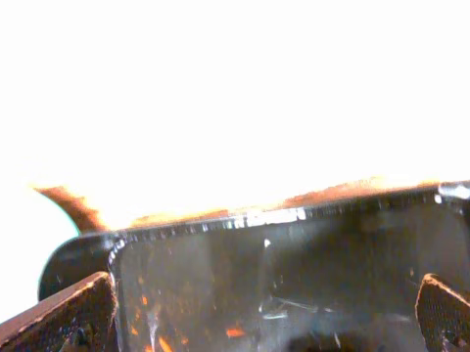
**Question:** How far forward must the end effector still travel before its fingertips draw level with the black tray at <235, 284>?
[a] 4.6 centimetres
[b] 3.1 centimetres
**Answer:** [a] 4.6 centimetres

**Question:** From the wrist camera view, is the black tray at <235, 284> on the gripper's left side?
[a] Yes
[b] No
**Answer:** [a] Yes

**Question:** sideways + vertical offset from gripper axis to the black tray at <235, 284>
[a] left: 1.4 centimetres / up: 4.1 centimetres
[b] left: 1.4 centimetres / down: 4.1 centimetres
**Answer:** [b] left: 1.4 centimetres / down: 4.1 centimetres

